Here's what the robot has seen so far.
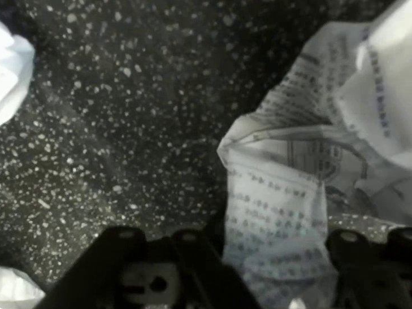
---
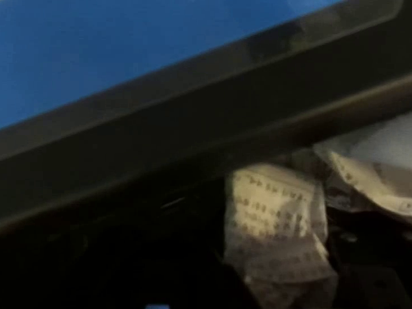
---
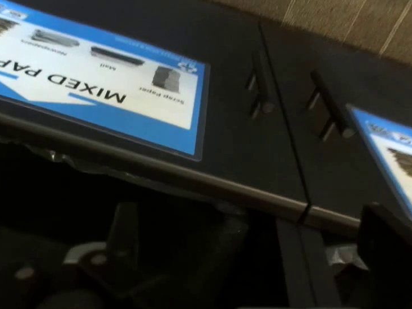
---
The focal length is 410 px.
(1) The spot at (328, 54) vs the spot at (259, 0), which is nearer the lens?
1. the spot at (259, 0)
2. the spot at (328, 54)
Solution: 2
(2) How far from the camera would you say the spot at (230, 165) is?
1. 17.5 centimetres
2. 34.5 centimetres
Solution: 2
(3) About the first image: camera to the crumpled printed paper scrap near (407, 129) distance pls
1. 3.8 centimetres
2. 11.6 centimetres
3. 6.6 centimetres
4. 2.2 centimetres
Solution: 2
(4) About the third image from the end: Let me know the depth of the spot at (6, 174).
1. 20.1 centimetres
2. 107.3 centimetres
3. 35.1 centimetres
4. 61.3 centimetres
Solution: 1
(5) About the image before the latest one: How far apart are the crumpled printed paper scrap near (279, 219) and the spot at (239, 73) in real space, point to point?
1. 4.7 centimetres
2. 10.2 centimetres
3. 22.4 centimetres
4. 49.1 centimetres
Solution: 1
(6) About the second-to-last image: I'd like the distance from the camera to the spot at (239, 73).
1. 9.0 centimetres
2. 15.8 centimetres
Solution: 1
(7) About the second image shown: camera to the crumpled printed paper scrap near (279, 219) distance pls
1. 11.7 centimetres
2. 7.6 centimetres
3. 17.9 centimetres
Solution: 1
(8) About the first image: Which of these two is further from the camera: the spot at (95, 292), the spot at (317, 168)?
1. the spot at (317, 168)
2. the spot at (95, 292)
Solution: 1
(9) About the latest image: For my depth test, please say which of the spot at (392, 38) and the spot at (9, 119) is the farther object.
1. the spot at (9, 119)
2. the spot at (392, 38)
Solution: 2
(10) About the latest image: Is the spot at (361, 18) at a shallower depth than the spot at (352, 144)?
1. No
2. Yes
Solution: 1
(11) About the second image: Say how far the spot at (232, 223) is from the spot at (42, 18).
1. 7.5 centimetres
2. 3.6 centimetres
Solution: 1
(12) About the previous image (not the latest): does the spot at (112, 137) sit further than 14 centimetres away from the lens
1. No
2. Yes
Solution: 1
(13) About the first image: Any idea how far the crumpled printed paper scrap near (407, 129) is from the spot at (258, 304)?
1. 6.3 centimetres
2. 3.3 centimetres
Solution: 1
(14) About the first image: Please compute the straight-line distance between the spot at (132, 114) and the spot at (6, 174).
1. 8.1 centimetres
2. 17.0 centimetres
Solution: 1
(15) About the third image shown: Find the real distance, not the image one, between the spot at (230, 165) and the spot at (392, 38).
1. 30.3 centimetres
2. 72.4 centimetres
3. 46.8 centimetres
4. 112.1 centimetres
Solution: 2
